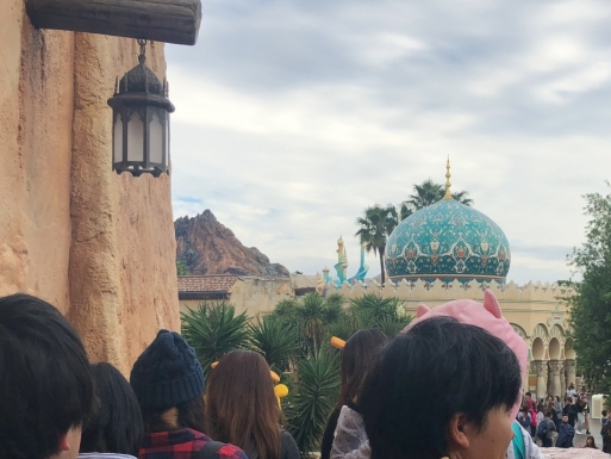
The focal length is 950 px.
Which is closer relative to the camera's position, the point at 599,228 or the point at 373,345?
the point at 373,345

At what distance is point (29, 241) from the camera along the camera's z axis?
434cm

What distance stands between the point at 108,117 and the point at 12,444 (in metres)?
3.96

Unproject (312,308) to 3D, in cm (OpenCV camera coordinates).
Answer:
(15, 166, 1990)

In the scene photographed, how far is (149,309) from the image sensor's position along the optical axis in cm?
617

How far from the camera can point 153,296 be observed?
6281 millimetres

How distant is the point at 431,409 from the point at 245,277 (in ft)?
106

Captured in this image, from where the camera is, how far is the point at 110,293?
5002 millimetres

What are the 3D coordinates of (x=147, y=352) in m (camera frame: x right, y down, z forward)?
(-0.45, 0.35, 2.71)

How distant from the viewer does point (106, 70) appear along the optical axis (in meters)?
5.25

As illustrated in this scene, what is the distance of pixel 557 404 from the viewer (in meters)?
29.0

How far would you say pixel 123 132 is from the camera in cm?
480

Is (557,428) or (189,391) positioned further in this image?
(557,428)

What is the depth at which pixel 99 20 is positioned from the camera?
4.41 metres

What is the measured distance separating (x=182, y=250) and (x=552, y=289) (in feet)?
88.1

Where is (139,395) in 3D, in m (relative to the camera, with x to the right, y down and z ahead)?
(-0.47, 0.47, 2.67)

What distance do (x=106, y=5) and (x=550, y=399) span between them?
2539cm

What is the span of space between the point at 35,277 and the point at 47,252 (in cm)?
22

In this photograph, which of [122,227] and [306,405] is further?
[306,405]

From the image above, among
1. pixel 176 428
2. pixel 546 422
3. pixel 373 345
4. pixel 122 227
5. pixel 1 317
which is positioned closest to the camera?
pixel 1 317

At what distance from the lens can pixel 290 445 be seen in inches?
135

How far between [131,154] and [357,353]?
1816mm

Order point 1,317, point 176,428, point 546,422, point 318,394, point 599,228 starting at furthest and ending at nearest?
point 599,228, point 546,422, point 318,394, point 176,428, point 1,317
